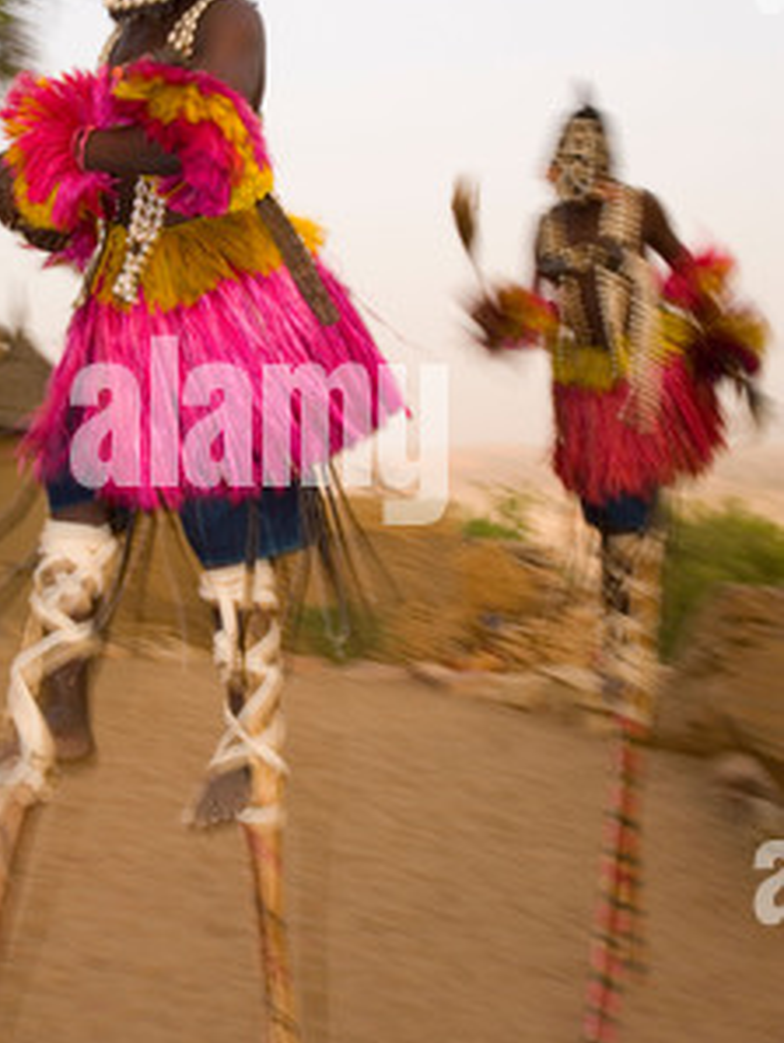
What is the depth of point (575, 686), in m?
8.602
